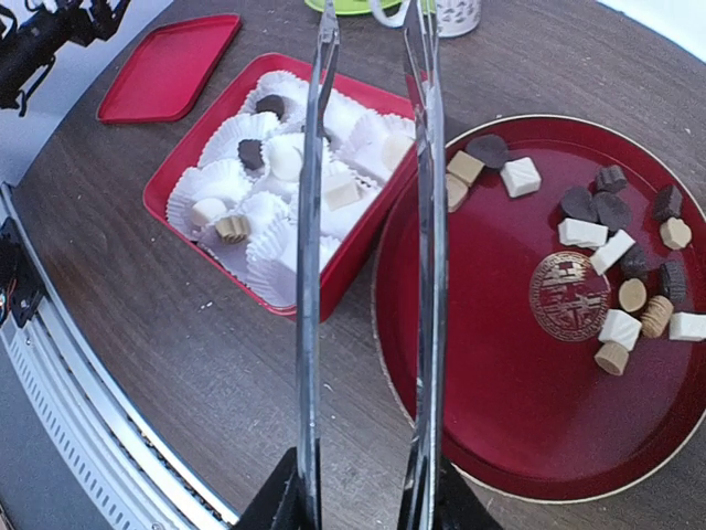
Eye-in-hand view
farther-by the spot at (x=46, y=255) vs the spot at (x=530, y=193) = 84mm.
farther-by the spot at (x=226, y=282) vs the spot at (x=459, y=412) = 65mm.
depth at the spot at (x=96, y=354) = 310mm.
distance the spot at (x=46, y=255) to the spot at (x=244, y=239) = 314mm.
